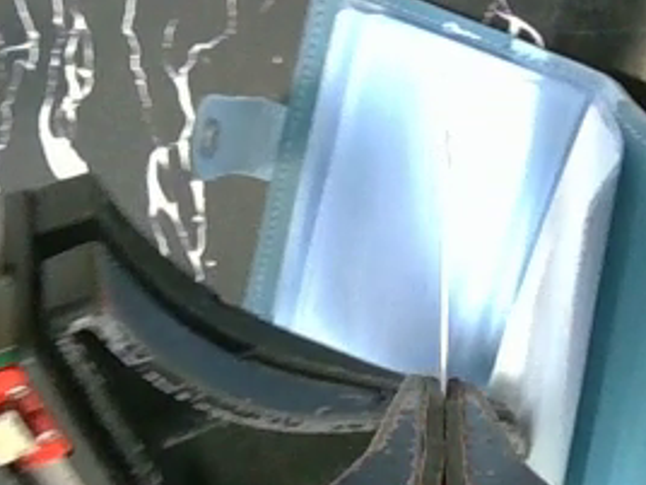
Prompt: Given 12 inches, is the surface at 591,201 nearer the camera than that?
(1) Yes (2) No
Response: 1

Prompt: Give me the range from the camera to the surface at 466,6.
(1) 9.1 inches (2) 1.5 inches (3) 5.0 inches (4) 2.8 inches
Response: 1

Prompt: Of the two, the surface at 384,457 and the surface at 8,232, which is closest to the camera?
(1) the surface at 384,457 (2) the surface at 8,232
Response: 1

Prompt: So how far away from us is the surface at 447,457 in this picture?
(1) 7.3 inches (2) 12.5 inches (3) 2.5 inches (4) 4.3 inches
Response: 4

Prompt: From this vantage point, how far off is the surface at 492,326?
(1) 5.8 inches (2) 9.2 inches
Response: 2

